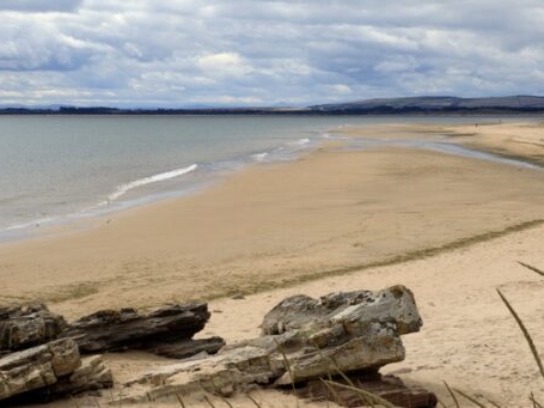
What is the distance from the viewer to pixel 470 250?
1708 centimetres

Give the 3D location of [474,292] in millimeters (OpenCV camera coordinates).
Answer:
(2691, 1179, 12505)

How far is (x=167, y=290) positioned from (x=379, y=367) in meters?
7.23

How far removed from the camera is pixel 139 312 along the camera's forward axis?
9364 millimetres

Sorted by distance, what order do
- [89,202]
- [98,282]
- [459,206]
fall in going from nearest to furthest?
[98,282] < [459,206] < [89,202]

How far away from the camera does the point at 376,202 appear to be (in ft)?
87.6

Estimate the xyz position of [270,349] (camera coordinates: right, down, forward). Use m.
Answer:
(-0.01, 1.22, 7.80)

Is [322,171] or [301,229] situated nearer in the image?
[301,229]

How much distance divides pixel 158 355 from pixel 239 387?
181 cm

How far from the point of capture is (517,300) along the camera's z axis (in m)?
11.4

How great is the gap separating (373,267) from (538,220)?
7168mm

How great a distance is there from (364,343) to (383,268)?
326 inches

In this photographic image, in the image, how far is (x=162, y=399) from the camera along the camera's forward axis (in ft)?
23.9

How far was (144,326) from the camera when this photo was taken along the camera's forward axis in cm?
908

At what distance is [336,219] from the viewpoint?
22.9 metres

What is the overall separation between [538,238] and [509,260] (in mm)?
3223

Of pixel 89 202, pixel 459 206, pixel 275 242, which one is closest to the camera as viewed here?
pixel 275 242

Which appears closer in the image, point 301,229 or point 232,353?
point 232,353

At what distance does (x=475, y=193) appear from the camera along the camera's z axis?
95.6 ft

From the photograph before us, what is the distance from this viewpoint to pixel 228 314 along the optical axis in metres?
12.4

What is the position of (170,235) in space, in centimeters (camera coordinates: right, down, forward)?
(-231, 71, 2121)

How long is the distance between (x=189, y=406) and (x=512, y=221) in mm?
15803
